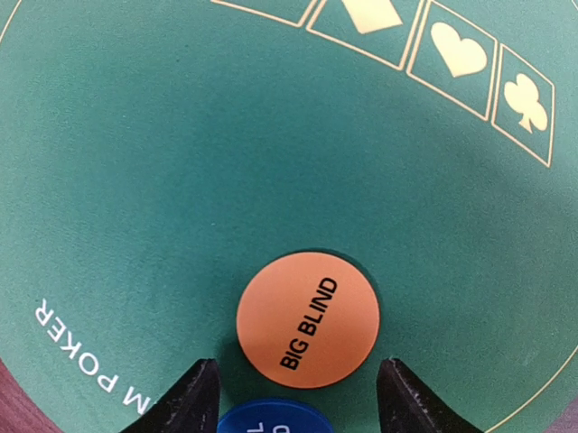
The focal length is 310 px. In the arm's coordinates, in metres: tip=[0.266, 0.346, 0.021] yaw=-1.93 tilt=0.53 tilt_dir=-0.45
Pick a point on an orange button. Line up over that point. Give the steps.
Orange button: at (307, 320)
Where the gripper would land: (297, 373)
Error right in the picture: about 0.003 m
Error up in the picture: about 0.019 m
Picture right, in the arm's axes = (cos(yaw), sin(yaw)) = (cos(-1.93), sin(-1.93)) = (-0.352, -0.936)
Picture up, in the arm's axes = (-sin(yaw), cos(yaw)) = (0.936, -0.352)
Move = error right * picture right + error up * picture up = 0.003 * (-0.352, -0.936) + 0.019 * (0.936, -0.352) = (0.017, -0.009) m
Target = tip + move = (0.266, 0.346) + (0.017, -0.009) = (0.283, 0.337) m
Distance to move = sqrt(0.017^2 + (-0.009)^2) = 0.019 m
Lined up already (within 0.02 m)? 0.019 < 0.02, so yes
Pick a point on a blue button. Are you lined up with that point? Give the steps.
Blue button: at (270, 416)
Where the gripper would land: (297, 373)
Error right in the picture: about -0.010 m
Error up in the picture: about -0.017 m
Picture right, in the arm's axes = (cos(yaw), sin(yaw)) = (cos(-1.93), sin(-1.93)) = (-0.352, -0.936)
Picture up, in the arm's axes = (-sin(yaw), cos(yaw)) = (0.936, -0.352)
Move = error right * picture right + error up * picture up = -0.010 * (-0.352, -0.936) + (-0.017) * (0.936, -0.352) = (-0.012, 0.015) m
Target = tip + move = (0.266, 0.346) + (-0.012, 0.015) = (0.254, 0.361) m
Distance to move = sqrt((-0.012)^2 + 0.015^2) = 0.019 m
Lined up (within 0.02 m)? 0.019 < 0.02, so yes
